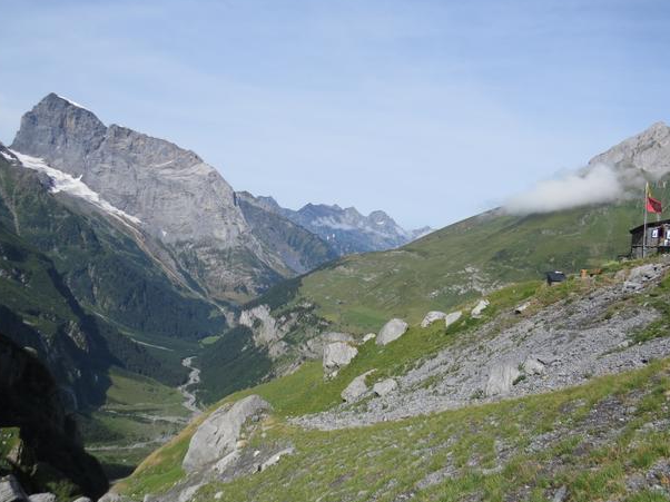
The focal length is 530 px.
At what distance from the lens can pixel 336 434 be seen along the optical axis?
41418 mm

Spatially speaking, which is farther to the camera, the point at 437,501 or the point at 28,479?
the point at 28,479

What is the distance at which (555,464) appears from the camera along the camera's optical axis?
65.0 feet

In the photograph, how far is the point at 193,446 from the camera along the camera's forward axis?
5688 centimetres

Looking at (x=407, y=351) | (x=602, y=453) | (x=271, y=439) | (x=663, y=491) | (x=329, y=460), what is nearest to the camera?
(x=663, y=491)

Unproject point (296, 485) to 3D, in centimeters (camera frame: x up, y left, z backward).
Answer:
(-1444, 236, -3288)

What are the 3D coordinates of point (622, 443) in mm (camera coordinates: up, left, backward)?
(-6829, -10193, -18838)

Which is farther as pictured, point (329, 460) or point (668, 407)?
point (329, 460)

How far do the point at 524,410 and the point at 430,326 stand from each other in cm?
3486

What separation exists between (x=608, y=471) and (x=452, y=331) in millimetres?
40609

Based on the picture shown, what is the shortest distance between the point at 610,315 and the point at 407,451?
2084cm

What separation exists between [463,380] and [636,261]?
23780 millimetres

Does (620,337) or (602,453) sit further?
(620,337)

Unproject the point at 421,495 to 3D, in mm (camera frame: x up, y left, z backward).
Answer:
(-10471, -3686, -22807)

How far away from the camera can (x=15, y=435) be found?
79.5 metres

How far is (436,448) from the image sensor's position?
28679mm

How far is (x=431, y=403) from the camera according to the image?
41.2m

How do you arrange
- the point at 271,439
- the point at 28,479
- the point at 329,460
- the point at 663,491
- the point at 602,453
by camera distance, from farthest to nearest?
the point at 28,479, the point at 271,439, the point at 329,460, the point at 602,453, the point at 663,491

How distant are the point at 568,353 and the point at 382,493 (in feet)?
61.4

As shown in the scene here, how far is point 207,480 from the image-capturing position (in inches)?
1816

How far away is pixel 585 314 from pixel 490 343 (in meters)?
8.58

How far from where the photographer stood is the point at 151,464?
7153cm

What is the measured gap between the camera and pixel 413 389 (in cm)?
4679
